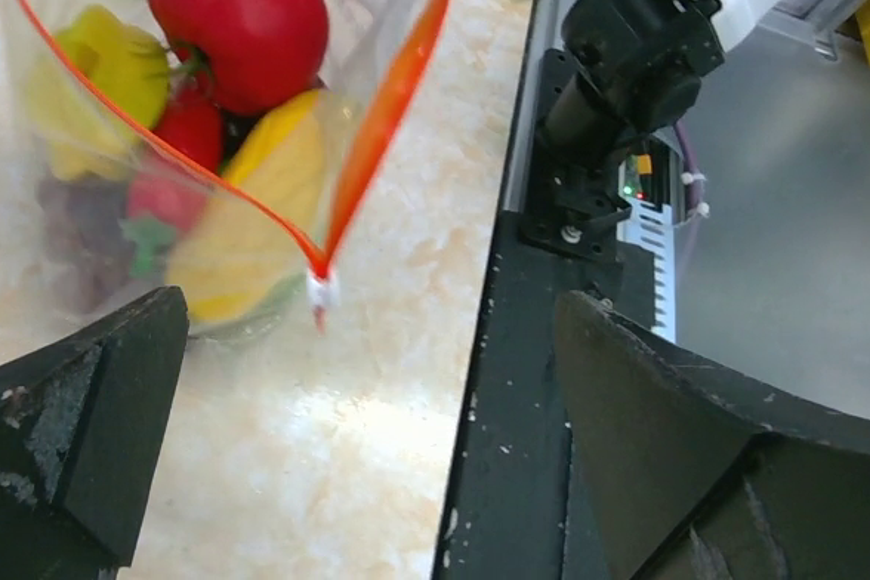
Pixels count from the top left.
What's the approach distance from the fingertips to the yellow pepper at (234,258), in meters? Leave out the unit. 0.057
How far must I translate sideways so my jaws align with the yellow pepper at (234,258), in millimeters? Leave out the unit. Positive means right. -46
